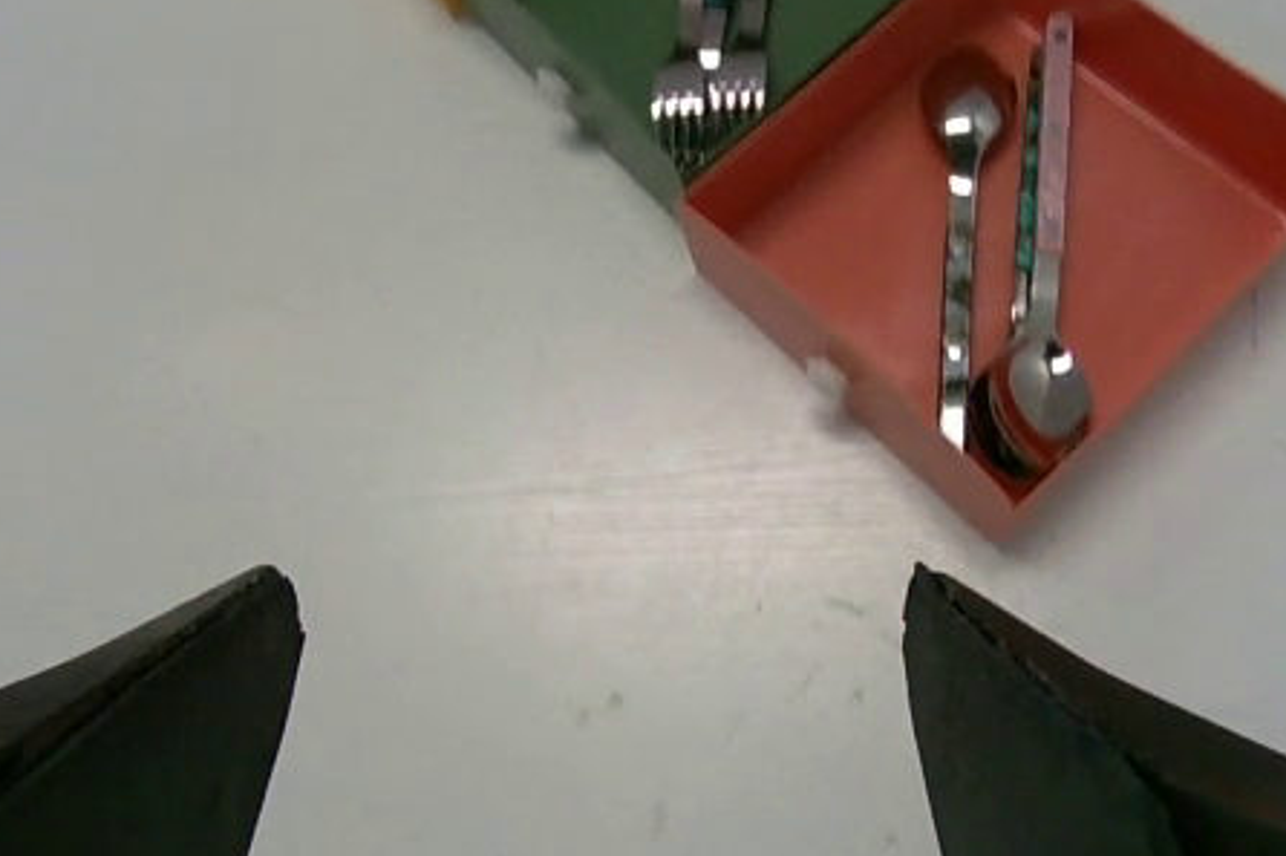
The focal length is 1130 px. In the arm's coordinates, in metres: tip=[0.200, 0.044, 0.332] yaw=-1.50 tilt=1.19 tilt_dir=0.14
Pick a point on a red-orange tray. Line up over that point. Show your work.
Red-orange tray: at (1183, 165)
Spot straight below the gripper: (778, 737)
Gap right in the image ≈ 0.183 m
Gap up in the image ≈ 0.240 m
Image right, in the arm's axes = (cos(yaw), sin(yaw)) = (cos(-1.50), sin(-1.50)) = (0.071, -0.997)
Image up, in the arm's axes = (-sin(yaw), cos(yaw)) = (0.997, 0.071)
Move = gap right × image right + gap up × image up = 0.183 × (0.071, -0.997) + 0.240 × (0.997, 0.071) = (0.252, -0.165) m
New position = tip + move = (0.200, 0.044) + (0.252, -0.165) = (0.452, -0.121) m
Distance to move = √(0.252² + (-0.165)²) = 0.301 m
Lined up before the move (within 0.02 m)? 0.301 ≥ 0.02, so no
